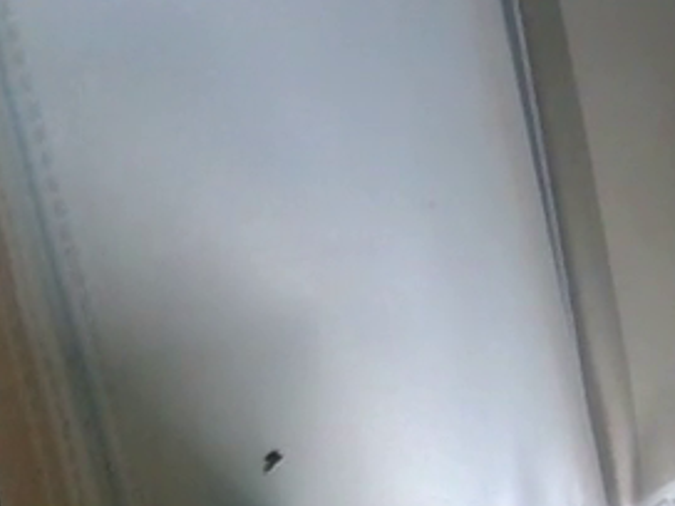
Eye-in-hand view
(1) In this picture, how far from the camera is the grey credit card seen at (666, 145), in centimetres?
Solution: Roughly 12.9 cm.
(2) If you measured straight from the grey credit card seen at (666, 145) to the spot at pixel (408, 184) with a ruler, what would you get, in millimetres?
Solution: Roughly 44 mm.
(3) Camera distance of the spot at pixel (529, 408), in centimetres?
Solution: Roughly 11.5 cm.
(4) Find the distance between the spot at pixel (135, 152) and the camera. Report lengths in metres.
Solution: Roughly 0.087 m.
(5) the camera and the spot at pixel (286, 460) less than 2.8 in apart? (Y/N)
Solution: N.
